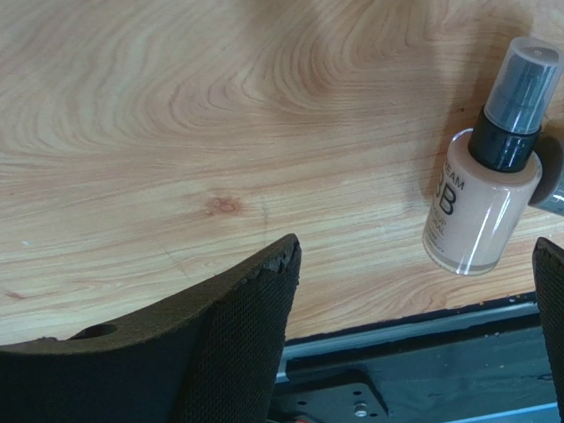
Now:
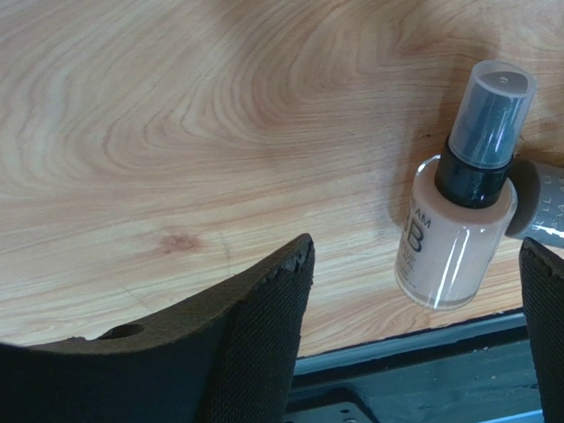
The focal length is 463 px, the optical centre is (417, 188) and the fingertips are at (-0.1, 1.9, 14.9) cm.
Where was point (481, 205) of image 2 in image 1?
[511, 170]
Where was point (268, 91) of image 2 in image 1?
[324, 58]
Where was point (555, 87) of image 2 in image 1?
out of view
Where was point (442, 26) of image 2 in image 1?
[484, 6]
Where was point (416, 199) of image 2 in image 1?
[451, 164]
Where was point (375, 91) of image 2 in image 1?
[419, 64]
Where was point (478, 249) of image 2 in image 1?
[504, 212]
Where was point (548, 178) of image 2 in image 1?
out of view
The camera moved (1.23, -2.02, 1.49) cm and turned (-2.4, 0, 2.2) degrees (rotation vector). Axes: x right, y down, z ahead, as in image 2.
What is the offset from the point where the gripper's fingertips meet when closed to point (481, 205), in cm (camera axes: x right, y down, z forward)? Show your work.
Same point in image 1: (511, 170)
Lens distortion: small
Corrected for the turn = (511, 170) rotated by (2.4, 0, -2.2) degrees = (510, 147)
Parallax in y = 147 - 205 = -58 px
Pixels from centre = 147 - 188 = -41 px
Depth = (focal length · move down - pixels from centre · move ahead) / parallax = (463 · (-2.02) - (-41) · 1.49) / (-58) = (-935.26 - (-61.09)) / (-58) = -874.17 / (-58) = 15.1 cm
Right of the camera = (x - centre x) · depth / focal length = (481 - 417) · 15.1 / 463 = 2.1 cm
Down from the camera = (y - centre y) · depth / focal length = (205 - 188) · 15.1 / 463 = 0.6 cm
From the fingertips = (right, down, depth) - fingertips = (2.1, 0.6, 15.1) - (-0.1, 1.9, 14.9) = (2.2, -1.3, 0.2) cm
Would closing now pinch that exact spot? maybe
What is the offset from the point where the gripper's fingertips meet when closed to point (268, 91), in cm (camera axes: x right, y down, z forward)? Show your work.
Same point in image 1: (324, 58)
Lens distortion: small
Corrected for the turn = (324, 58) rotated by (2.4, 0, -2.2) degrees = (317, 41)
Parallax in y = 41 - 91 = -50 px
Pixels from centre = 41 - 188 = -147 px
Depth = (focal length · move down - pixels from centre · move ahead) / parallax = (463 · (-2.02) - (-147) · 1.49) / (-50) = (-935.26 - (-219.03)) / (-50) = -716.23 / (-50) = 14.3 cm
Right of the camera = (x - centre x) · depth / focal length = (268 - 417) · 14.3 / 463 = -4.6 cm
Down from the camera = (y - centre y) · depth / focal length = (91 - 188) · 14.3 / 463 = -3.0 cm
From the fingertips = (right, down, depth) - fingertips = (-4.6, -3.0, 14.3) - (-0.1, 1.9, 14.9) = (-4.5, -4.9, -0.6) cm
Would closing now pinch that exact spot? no
